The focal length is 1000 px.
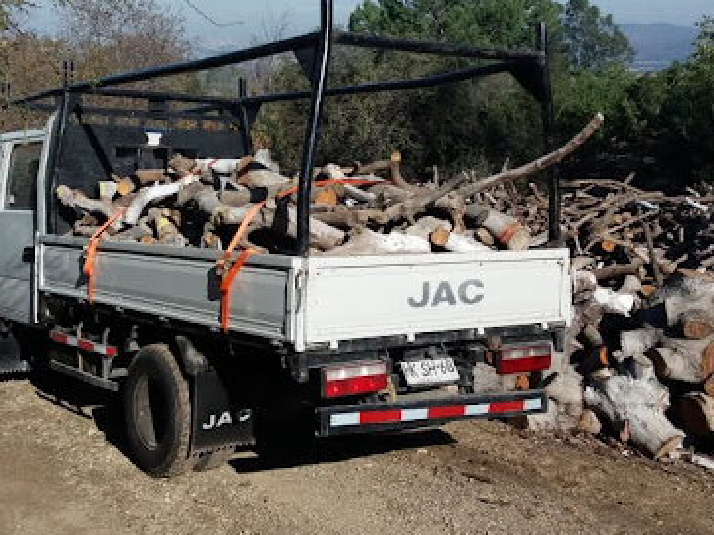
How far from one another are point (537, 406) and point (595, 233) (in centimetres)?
466

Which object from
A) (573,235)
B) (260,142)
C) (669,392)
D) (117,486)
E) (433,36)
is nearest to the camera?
(117,486)

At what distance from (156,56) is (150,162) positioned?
14326 millimetres

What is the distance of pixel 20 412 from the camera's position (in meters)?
8.05

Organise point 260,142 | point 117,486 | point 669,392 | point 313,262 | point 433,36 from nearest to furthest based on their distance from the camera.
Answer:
1. point 313,262
2. point 117,486
3. point 669,392
4. point 260,142
5. point 433,36

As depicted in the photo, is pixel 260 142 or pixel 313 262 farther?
pixel 260 142

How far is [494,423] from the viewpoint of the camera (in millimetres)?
7681

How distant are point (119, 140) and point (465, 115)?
15723 mm

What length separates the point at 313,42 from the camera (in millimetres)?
5202

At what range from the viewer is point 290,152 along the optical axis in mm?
19178

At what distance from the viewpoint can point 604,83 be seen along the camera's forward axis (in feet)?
81.0

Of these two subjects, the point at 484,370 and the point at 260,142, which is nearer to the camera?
the point at 484,370

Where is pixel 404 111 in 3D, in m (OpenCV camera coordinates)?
(1.05, -3.52, 22.33)

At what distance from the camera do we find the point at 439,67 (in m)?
20.8

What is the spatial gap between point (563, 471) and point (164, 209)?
3.30m

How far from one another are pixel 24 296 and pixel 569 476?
4480 mm

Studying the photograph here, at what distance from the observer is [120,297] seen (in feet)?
21.6

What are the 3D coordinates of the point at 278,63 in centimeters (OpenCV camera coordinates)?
(-198, -511, 2476)

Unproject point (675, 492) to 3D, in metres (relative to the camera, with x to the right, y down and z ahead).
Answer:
(1.98, 1.40, 6.36)

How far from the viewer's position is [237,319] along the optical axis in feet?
18.3

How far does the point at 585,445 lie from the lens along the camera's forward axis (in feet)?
24.0

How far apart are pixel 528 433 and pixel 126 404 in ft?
9.74

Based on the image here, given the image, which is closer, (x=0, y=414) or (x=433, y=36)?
(x=0, y=414)
